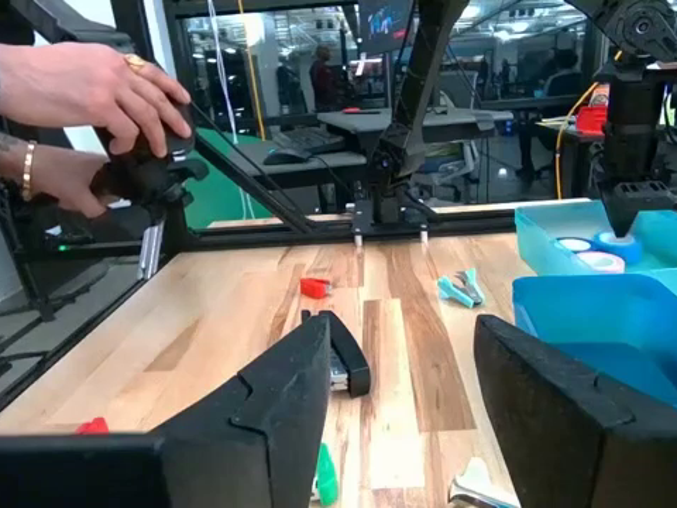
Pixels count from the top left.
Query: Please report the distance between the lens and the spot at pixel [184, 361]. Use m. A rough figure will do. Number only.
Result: 0.46
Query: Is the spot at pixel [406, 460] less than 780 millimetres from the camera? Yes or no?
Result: Yes.
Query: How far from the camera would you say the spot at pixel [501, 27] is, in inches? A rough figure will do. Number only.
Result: 129
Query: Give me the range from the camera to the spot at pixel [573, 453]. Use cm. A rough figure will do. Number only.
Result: 6
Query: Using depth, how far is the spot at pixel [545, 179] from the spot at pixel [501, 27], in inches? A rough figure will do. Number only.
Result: 46
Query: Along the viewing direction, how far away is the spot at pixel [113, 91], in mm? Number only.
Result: 372
